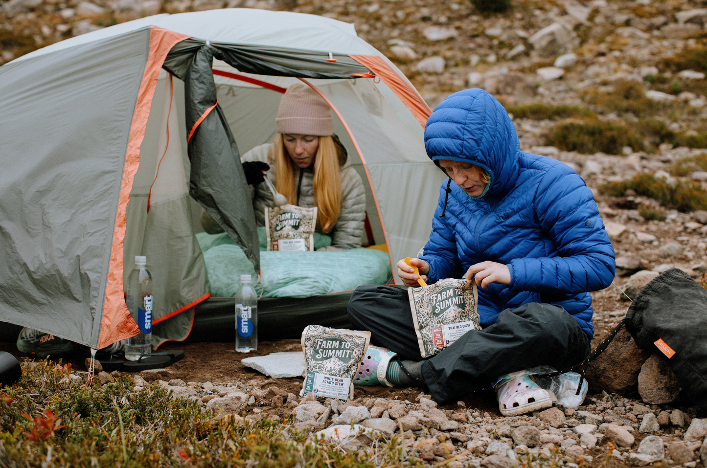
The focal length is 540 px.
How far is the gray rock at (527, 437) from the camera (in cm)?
176.2
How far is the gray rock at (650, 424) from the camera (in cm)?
188.4
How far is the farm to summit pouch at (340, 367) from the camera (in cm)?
221.5
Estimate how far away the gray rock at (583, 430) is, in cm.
185.7
